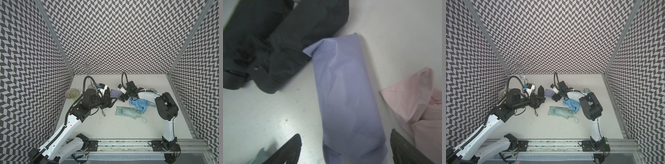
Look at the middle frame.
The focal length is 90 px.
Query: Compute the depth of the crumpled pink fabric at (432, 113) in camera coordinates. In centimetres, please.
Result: I'd say 9.9 centimetres.
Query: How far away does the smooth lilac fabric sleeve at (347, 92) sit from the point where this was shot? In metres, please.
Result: About 0.116 metres.
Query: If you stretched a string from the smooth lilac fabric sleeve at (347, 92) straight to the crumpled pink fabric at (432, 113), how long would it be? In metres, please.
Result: Straight line: 0.099 metres.
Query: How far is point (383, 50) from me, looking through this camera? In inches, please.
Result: Depth: 6.4 inches.
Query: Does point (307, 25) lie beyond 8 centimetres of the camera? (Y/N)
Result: Y
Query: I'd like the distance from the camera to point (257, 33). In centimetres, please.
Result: It's roughly 16.1 centimetres from the lens.
